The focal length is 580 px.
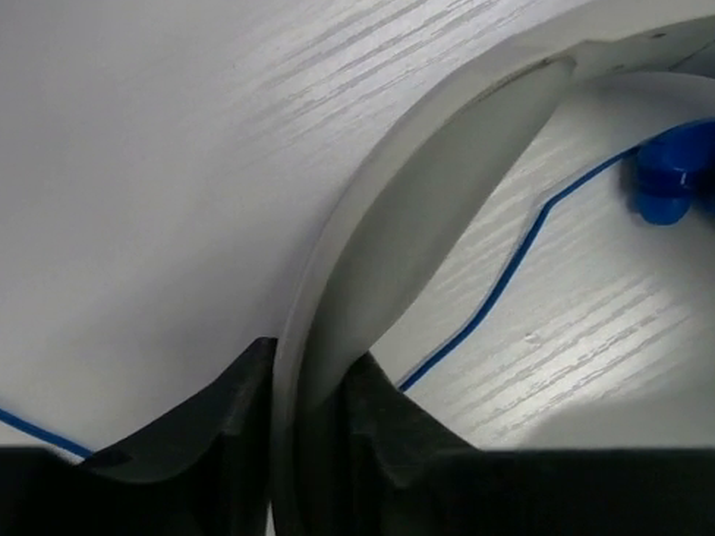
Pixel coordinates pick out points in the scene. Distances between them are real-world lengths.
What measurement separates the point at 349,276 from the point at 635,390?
98 mm

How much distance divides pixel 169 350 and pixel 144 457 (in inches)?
3.01

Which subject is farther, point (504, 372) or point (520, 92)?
point (504, 372)

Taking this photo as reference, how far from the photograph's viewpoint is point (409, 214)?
0.355 feet

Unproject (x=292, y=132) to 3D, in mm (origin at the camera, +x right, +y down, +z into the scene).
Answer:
(-16, -33, 140)

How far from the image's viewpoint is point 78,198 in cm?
13.8

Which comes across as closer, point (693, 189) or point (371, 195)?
point (371, 195)

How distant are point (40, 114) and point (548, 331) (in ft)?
0.46

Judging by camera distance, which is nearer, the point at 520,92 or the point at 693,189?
the point at 520,92

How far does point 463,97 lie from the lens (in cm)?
10.2

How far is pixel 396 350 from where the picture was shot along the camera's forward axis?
15.1cm

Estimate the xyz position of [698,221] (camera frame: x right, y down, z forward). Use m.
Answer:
(0.088, -0.012, 0.152)

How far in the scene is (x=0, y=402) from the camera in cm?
14.5

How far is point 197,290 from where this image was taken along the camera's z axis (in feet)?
0.47

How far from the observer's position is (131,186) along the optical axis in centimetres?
13.9

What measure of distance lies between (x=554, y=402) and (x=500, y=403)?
15 millimetres

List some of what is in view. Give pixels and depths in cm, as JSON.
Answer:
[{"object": "wide headband", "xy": [444, 177], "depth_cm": 10.8}, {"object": "blue plug", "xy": [671, 177], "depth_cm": 13.8}]

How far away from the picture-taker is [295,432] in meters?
0.11
